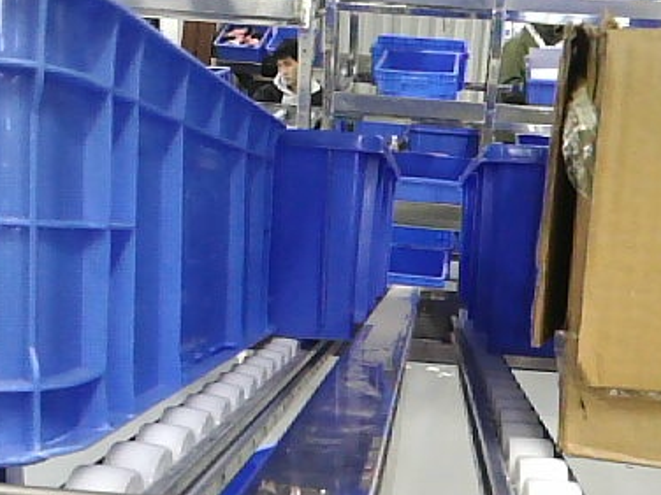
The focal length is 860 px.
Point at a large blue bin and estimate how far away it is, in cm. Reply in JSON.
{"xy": [505, 181], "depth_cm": 72.4}
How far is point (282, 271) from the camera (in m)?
0.715
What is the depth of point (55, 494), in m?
0.219
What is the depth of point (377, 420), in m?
0.360
